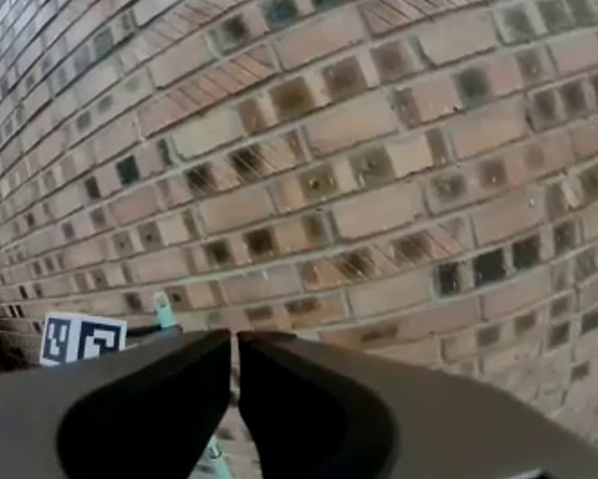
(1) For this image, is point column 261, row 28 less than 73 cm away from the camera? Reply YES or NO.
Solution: YES.
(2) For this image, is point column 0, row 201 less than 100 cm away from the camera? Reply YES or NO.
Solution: YES.
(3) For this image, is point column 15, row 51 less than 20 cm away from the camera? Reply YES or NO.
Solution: NO.
